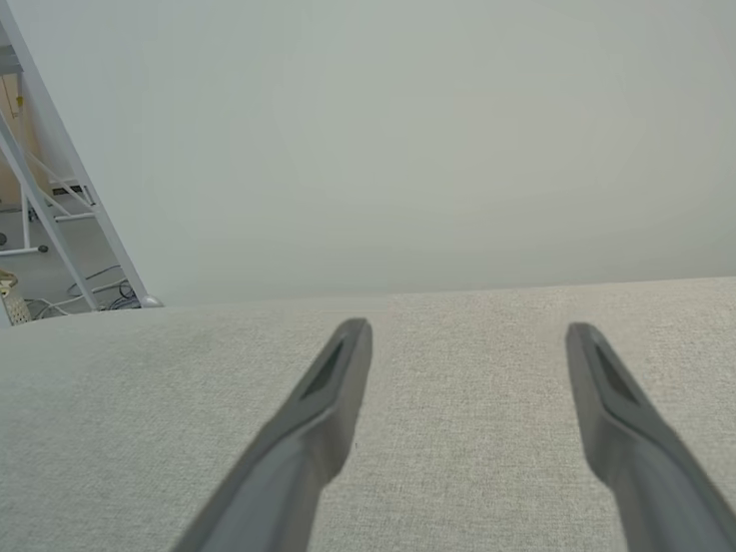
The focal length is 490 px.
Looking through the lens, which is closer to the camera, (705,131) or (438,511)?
(438,511)

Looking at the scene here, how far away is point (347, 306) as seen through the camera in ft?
1.665

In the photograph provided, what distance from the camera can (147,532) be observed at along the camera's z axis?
0.301m

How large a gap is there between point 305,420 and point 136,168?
84.5cm

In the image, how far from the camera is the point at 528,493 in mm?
255

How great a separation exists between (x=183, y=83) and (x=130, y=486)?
56.7 cm

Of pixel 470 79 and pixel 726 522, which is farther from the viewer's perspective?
pixel 470 79

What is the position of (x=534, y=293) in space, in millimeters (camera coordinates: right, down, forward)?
(160, 17, 453)

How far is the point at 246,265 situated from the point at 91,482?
0.529 metres

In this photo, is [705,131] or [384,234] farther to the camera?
[384,234]

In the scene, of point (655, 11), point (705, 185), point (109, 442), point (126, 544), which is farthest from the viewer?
point (705, 185)

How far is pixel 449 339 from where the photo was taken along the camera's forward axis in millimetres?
403

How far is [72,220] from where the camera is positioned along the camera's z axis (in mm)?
2855

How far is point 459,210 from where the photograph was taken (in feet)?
2.225

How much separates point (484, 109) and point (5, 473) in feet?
1.899

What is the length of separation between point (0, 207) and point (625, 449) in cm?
363.2

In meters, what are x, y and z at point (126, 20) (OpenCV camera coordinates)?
(-0.318, -0.340, 0.706)

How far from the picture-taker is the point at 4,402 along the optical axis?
1.570 ft

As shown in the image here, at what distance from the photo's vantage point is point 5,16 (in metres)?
0.766

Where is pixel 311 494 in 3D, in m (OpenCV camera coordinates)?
(-0.009, 0.034, 0.078)

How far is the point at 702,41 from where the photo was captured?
0.485 meters

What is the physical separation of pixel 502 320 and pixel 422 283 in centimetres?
34.8

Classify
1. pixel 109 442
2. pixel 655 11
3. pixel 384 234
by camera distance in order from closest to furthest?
pixel 109 442, pixel 655 11, pixel 384 234
